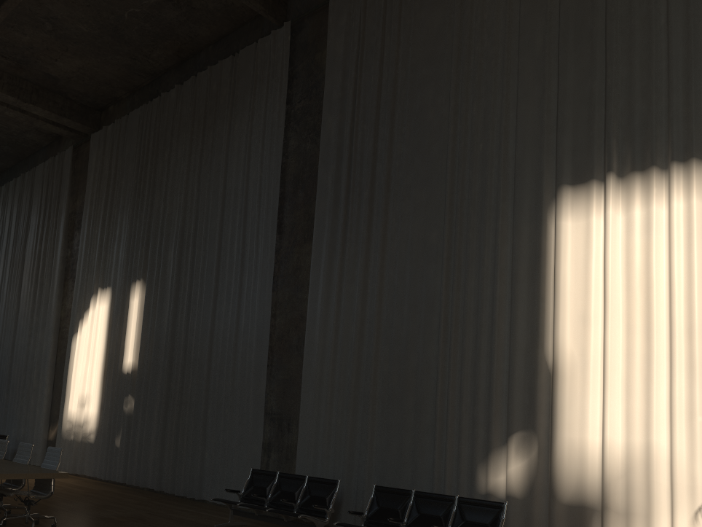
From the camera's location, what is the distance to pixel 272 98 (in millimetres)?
12022

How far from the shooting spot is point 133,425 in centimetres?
1292

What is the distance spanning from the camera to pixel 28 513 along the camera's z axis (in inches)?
306

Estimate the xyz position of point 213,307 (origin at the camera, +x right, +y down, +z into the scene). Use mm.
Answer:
(-2561, 826, 11863)

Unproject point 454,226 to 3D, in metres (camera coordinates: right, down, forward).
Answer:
(1.37, -0.48, 8.68)

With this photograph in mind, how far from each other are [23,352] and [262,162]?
1045 cm

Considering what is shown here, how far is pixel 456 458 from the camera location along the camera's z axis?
25.5 feet

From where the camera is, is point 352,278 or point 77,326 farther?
point 77,326

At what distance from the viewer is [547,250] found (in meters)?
7.64

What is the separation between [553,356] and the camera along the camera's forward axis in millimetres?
7307

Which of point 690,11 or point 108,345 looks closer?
point 690,11

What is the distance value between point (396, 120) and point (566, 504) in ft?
19.3

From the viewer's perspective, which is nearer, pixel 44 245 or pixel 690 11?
pixel 690 11

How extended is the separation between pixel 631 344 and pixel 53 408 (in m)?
14.5

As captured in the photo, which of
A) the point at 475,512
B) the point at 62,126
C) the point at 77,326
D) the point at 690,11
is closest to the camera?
the point at 475,512

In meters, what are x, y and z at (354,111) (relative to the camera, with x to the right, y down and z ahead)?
(0.05, -2.36, 10.47)

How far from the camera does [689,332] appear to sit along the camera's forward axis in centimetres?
634

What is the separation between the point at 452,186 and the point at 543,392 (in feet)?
10.1

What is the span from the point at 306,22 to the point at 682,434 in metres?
9.33

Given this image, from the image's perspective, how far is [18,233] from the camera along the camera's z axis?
19.5m

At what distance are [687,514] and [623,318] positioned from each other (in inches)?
81.3

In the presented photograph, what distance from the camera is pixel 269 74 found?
40.4 feet

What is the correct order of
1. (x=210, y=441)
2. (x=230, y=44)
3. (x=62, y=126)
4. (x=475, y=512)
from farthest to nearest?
(x=62, y=126)
(x=230, y=44)
(x=210, y=441)
(x=475, y=512)
